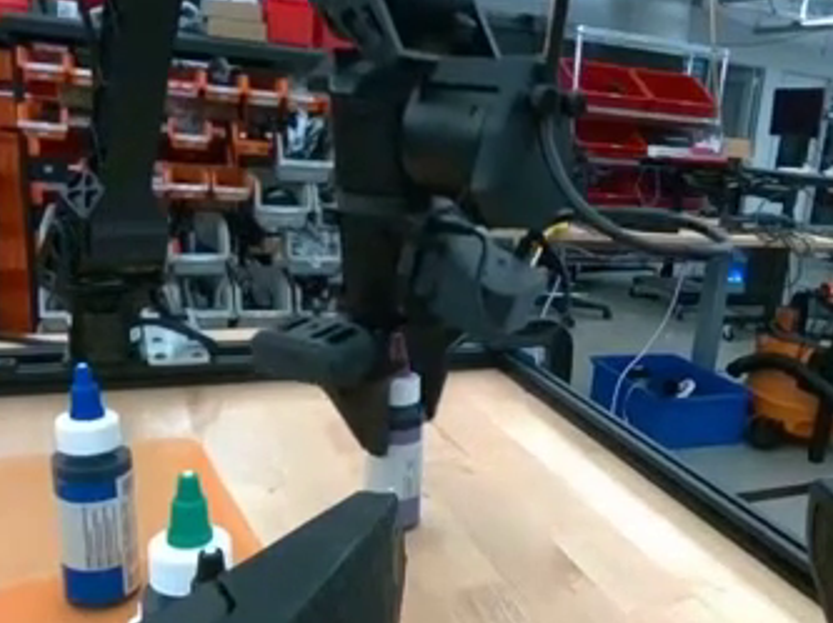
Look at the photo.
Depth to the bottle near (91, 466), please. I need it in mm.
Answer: 368
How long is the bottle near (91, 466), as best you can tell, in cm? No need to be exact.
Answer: 12
